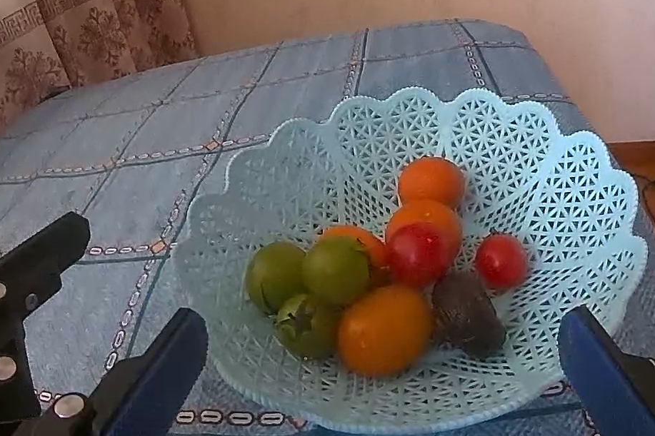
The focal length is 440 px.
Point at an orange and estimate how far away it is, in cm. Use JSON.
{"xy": [385, 329], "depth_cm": 17.0}
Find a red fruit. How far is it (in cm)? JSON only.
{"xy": [500, 258], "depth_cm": 20.2}
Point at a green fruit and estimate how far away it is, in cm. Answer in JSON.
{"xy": [274, 277], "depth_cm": 19.0}
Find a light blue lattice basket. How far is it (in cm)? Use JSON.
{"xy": [540, 184], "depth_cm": 23.6}
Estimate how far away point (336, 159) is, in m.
0.279
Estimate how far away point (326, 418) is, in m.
0.118
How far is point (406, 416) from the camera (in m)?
0.127
